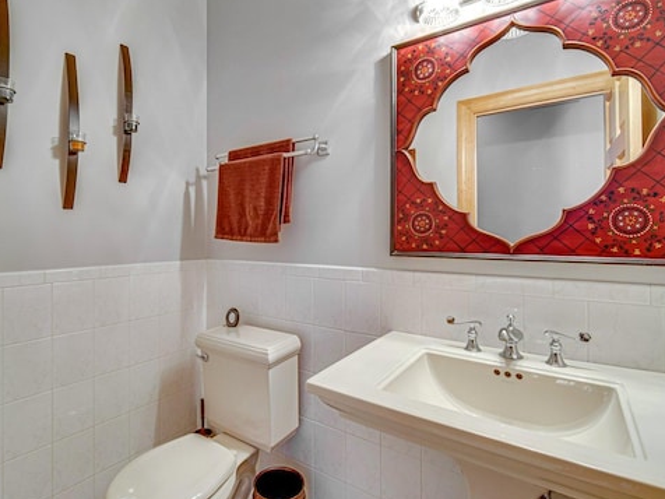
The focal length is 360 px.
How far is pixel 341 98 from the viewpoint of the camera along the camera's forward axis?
1414 millimetres

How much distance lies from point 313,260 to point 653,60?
1.15m

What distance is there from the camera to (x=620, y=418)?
2.80ft

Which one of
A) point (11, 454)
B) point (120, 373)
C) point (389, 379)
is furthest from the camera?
point (120, 373)

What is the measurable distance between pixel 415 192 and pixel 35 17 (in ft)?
4.90

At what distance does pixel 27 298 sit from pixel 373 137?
1376 mm

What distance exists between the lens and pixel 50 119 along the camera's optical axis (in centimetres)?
121

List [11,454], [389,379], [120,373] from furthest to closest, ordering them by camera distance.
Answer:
[120,373]
[11,454]
[389,379]

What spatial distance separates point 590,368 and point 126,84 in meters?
1.89

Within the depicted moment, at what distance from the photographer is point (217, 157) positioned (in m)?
1.70

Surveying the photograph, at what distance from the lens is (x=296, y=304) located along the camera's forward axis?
1531mm

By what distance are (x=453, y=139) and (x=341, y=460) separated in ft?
4.13

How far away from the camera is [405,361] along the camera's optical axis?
1.08 meters

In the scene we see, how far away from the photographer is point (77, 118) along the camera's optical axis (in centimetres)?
124

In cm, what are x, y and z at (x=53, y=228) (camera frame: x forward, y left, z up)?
(124, 105, 8)

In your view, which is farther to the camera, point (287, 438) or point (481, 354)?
point (287, 438)

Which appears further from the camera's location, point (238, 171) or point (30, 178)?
point (238, 171)

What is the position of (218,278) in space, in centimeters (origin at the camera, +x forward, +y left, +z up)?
(179, 59, -15)

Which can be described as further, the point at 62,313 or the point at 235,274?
the point at 235,274

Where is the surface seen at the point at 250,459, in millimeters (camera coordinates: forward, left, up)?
(1441, 336, -831)

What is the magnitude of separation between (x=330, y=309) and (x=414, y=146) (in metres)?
0.69

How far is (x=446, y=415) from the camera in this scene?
767mm

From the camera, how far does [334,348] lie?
145 cm
